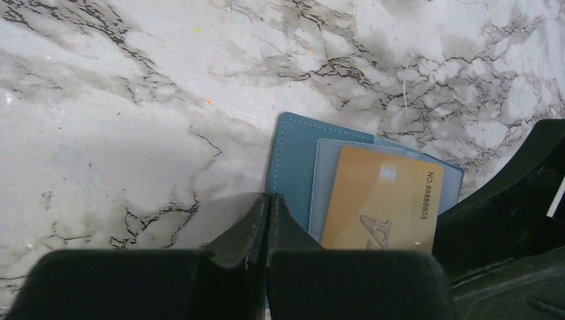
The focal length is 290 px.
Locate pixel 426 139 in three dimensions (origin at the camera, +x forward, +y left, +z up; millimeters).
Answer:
(221, -108, 19)

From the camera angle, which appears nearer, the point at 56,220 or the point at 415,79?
the point at 56,220

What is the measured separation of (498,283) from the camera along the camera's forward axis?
98 mm

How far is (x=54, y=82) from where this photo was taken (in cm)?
10.6

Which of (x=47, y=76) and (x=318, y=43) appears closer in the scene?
(x=47, y=76)

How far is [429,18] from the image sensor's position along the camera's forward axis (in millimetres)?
211

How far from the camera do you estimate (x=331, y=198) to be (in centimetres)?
15.9

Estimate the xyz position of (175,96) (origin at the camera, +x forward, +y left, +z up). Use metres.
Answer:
(0.128, 0.049, 0.030)

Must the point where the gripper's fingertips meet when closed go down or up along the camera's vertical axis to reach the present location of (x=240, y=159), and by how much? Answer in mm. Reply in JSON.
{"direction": "up", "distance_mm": 21}

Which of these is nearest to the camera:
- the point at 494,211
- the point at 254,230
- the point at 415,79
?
the point at 254,230

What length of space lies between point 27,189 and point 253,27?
0.117 meters

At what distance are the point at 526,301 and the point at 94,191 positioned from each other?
16.4cm

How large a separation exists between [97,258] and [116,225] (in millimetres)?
101

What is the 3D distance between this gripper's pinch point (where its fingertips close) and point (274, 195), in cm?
0.7

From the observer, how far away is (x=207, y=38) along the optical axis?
13.2 cm

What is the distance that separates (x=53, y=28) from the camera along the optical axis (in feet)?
0.343

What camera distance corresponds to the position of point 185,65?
12.9 centimetres

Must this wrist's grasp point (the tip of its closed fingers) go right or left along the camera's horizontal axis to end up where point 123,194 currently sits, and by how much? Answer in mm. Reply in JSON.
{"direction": "left", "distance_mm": 61}

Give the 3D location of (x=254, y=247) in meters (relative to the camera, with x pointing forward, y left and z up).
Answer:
(0.081, 0.008, -0.023)

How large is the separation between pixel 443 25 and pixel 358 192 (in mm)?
160

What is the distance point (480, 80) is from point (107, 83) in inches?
11.19

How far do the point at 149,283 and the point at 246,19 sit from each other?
0.138 meters

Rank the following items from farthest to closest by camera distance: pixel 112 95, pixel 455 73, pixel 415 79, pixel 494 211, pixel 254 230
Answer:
pixel 455 73
pixel 415 79
pixel 494 211
pixel 112 95
pixel 254 230

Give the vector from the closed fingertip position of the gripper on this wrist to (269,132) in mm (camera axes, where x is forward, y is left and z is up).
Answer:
(3, 1, 35)

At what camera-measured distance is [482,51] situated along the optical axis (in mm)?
251

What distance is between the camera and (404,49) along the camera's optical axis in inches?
7.88

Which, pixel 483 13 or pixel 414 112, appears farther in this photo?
pixel 483 13
